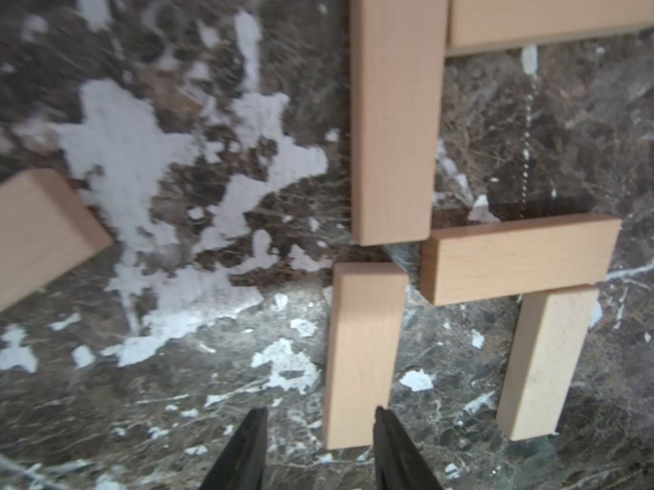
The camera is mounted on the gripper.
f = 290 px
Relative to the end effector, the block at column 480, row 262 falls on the right.
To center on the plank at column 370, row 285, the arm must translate right.
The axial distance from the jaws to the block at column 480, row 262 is 5.0 cm.
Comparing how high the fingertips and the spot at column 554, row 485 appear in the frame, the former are higher.
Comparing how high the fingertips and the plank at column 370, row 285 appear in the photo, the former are lower.
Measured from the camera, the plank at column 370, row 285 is 12.1 cm away.
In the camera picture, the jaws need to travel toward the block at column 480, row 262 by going up.
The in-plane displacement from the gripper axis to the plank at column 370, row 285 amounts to 2.0 cm to the right and 2.5 cm up.
